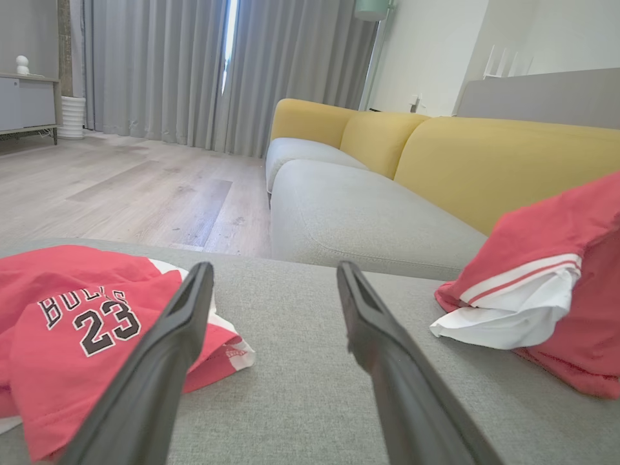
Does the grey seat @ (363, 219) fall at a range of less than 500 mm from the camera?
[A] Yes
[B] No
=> B
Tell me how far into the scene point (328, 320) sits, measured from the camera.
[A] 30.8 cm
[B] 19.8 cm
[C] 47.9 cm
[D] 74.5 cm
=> A
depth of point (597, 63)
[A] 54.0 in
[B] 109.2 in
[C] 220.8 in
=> A
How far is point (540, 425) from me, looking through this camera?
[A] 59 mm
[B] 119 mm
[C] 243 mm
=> C
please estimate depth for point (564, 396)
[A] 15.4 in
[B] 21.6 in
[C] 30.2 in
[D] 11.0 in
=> D
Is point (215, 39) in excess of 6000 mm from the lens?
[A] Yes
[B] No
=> B
